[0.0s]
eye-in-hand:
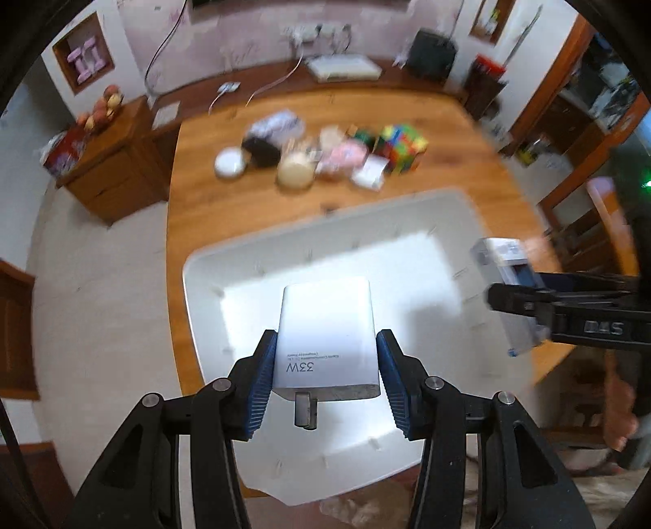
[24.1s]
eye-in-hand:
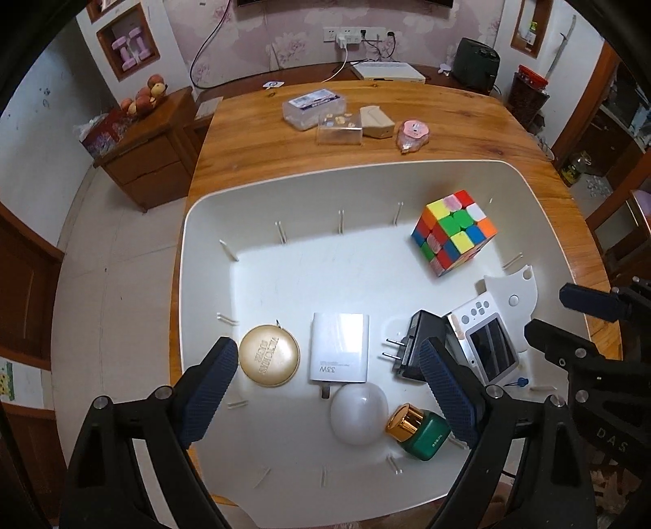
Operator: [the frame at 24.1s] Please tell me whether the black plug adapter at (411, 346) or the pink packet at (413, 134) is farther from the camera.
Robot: The pink packet
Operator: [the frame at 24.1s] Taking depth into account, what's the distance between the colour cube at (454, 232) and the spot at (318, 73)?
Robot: About 123.2 cm
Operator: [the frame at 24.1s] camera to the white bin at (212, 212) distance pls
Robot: About 18.5 cm
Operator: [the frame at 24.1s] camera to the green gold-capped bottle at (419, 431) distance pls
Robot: About 14.9 cm
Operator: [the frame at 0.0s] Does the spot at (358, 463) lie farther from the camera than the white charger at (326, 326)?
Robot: Yes
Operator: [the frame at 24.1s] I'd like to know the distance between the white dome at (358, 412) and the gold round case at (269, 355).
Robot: About 8.6 cm
